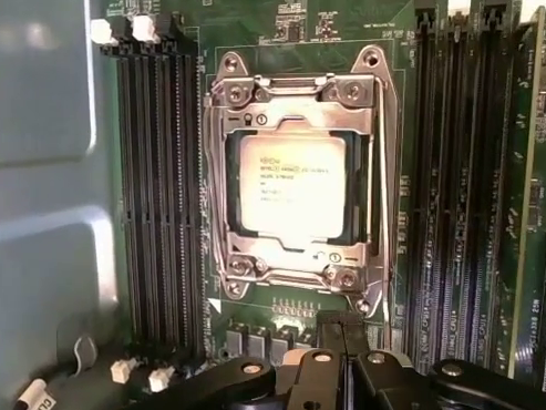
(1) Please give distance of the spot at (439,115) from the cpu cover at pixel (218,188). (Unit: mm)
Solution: Roughly 90 millimeters in a straight line.
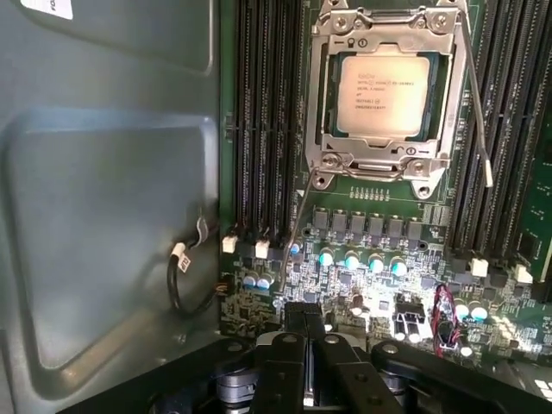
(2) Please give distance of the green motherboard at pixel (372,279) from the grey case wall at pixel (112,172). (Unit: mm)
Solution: Roughly 151 millimeters in a straight line.
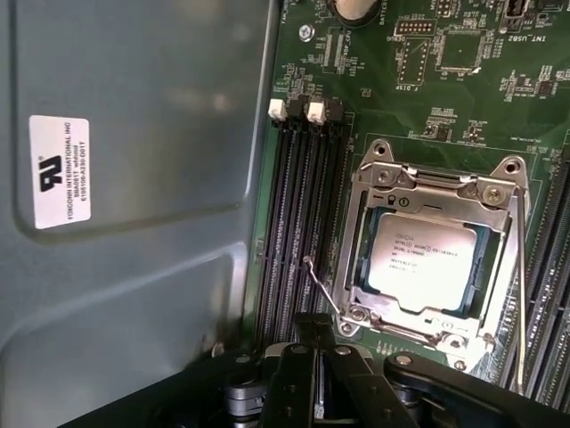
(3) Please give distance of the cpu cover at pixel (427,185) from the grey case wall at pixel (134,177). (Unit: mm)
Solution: Roughly 120 millimeters in a straight line.
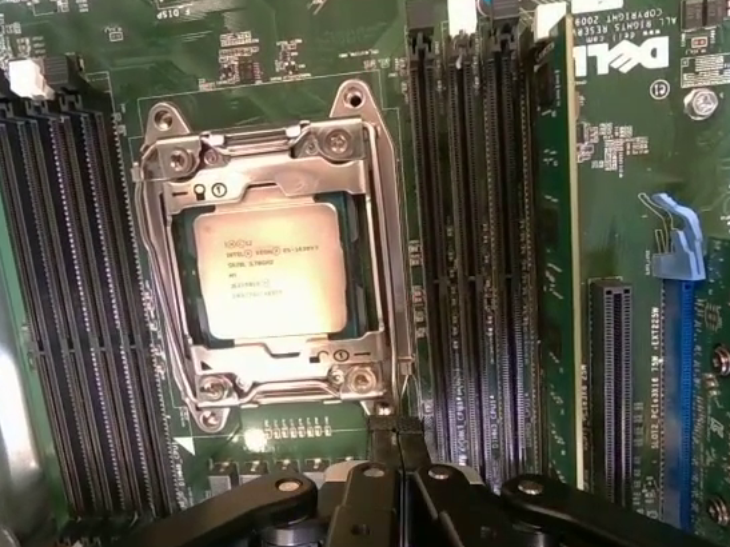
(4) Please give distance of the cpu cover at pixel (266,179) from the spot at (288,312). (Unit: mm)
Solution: Roughly 39 millimeters in a straight line.
